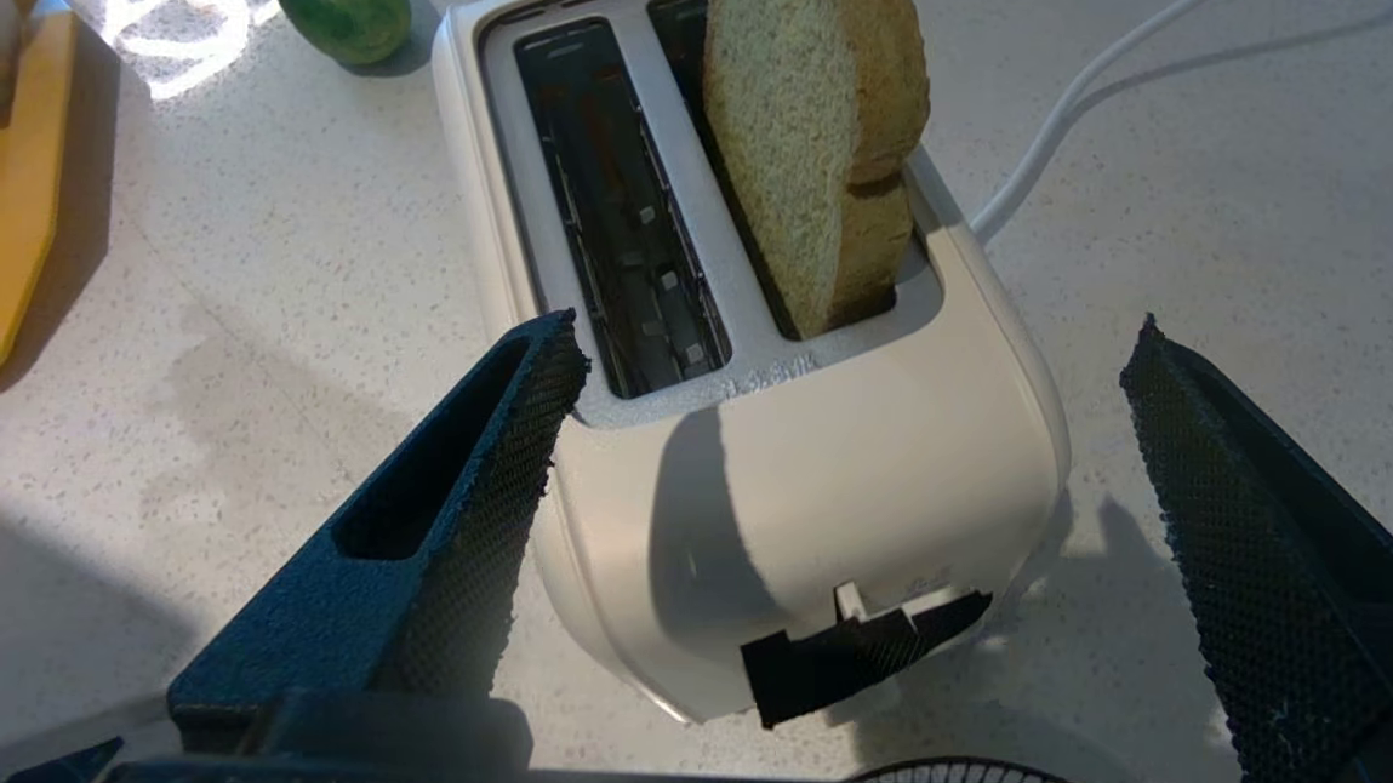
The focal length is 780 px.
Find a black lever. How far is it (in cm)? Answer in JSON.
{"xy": [867, 656], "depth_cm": 16.6}
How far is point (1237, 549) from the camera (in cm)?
9.1
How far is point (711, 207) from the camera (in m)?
0.206
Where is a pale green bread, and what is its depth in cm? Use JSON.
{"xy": [812, 129], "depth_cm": 16.5}
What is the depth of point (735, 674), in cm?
18.9
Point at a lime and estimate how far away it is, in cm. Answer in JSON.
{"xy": [342, 1], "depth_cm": 40.9}
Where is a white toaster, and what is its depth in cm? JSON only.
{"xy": [849, 469], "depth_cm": 16.6}
